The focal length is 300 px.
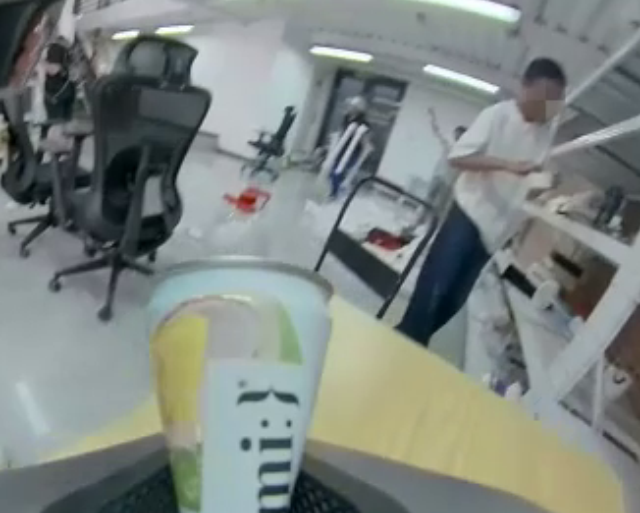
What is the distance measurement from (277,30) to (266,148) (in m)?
2.242

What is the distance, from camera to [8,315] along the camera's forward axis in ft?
2.774

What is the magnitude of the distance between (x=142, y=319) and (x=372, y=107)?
6.211 metres

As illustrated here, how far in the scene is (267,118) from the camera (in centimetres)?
528.5

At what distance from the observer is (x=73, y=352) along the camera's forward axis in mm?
881

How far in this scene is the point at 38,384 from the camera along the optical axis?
0.703 meters

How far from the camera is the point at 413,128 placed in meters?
5.849

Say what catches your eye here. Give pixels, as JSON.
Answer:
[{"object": "can", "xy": [232, 462]}]

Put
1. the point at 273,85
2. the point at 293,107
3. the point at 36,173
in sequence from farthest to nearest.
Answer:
the point at 273,85
the point at 293,107
the point at 36,173

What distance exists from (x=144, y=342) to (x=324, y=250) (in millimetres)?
1016

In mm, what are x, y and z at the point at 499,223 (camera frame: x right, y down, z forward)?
(779, -149, 1258)

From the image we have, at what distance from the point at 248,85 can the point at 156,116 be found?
4.865 metres

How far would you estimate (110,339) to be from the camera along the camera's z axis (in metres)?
1.022

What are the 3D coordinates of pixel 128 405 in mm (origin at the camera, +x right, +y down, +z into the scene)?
(-665, 542, 830)

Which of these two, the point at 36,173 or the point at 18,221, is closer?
the point at 36,173

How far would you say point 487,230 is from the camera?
4.149 ft

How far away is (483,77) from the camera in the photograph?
4228 millimetres
